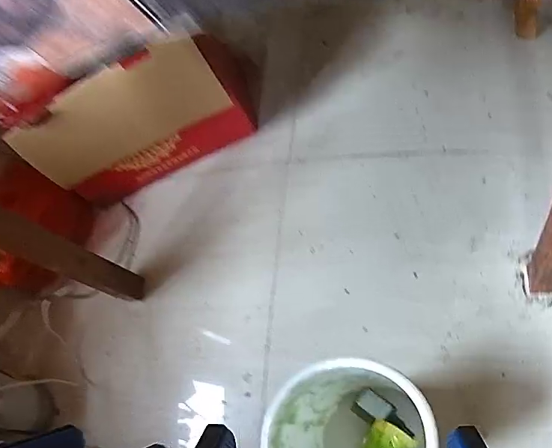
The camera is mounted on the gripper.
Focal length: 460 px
1. Which of these is closer to the viewer: point column 133, row 222 or point column 342, row 315?
point column 342, row 315
2. For this image, determine the depth of point column 247, row 318.
715 mm
3. Along the viewing direction, how far away is point column 132, row 444?
703 mm
4. Compute the depth of point column 63, row 24 in camera coordinates.
185 mm
5. Does the camera see point column 80, row 330 at a greater distance than point column 181, row 367? True or false?
true
